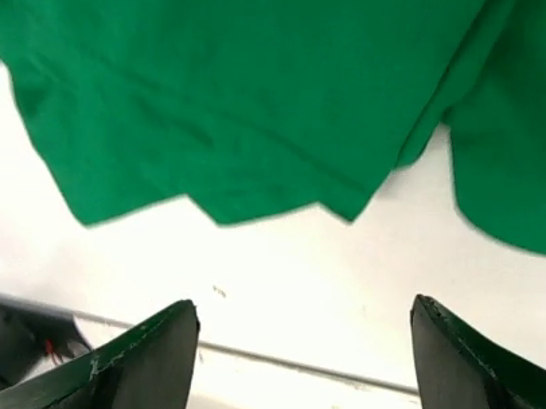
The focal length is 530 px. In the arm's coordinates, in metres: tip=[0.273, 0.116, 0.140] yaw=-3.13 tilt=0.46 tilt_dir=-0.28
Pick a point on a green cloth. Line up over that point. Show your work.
Green cloth: at (249, 63)
Going straight down, the gripper lands at: (412, 138)
Gap right in the image ≈ -0.070 m
Gap up in the image ≈ 0.022 m
Image right, in the arm's axes = (cos(yaw), sin(yaw)) = (cos(-3.13), sin(-3.13)) = (-1.000, -0.012)
Image up, in the arm's axes = (-sin(yaw), cos(yaw)) = (0.012, -1.000)
Move = gap right × image right + gap up × image up = -0.070 × (-1.000, -0.012) + 0.022 × (0.012, -1.000) = (0.070, -0.021) m
New position = tip + move = (0.273, 0.116) + (0.070, -0.021) = (0.343, 0.095) m
Length of the move = √(0.070² + (-0.021)²) = 0.073 m
Lined up already (within 0.02 m)? 0.073 ≥ 0.02, so no
